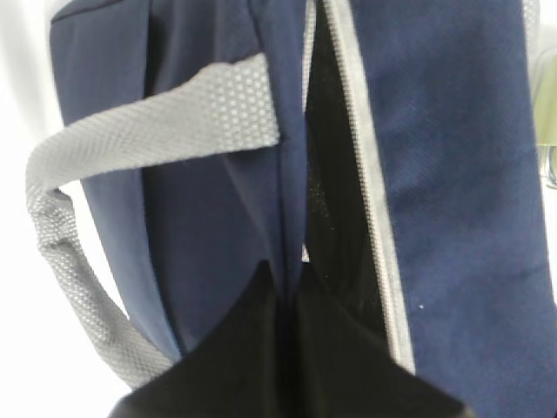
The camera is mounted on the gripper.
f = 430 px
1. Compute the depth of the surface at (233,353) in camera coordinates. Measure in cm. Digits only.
7.2
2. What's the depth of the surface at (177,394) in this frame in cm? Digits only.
5.8
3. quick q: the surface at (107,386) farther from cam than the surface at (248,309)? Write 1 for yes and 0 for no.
1
